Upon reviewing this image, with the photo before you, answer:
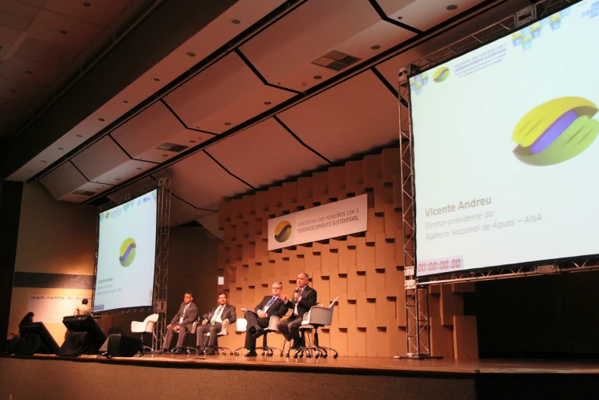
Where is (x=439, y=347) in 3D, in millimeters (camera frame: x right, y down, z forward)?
(1642, 1727, 6984)

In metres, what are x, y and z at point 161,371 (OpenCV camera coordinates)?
(-1.04, 1.29, 4.48)

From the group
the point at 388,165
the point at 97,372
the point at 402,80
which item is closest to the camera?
the point at 97,372

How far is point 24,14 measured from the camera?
7.94 m

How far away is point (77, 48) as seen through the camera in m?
8.99

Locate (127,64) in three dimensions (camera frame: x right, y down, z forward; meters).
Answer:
(-2.40, -1.88, 8.30)

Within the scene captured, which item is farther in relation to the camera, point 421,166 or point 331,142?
point 331,142

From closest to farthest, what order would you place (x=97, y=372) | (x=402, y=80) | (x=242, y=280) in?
(x=97, y=372) → (x=402, y=80) → (x=242, y=280)

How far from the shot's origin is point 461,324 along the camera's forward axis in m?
6.90

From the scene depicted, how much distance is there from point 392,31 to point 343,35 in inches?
19.9

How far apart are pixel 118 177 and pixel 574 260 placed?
908cm

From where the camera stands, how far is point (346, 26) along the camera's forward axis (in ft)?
20.2

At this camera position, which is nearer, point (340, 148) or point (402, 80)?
point (402, 80)

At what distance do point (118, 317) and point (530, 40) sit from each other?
38.4 feet

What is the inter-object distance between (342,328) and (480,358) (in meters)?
2.18

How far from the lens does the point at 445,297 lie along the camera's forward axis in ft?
23.0

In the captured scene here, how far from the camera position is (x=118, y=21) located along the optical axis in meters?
8.24

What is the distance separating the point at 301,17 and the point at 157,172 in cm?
584

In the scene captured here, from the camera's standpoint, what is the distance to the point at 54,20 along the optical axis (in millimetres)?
8133

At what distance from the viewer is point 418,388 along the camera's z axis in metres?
2.72

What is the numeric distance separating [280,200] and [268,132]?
165 cm

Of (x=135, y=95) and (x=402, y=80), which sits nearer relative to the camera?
(x=402, y=80)

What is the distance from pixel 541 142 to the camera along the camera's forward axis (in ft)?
16.4
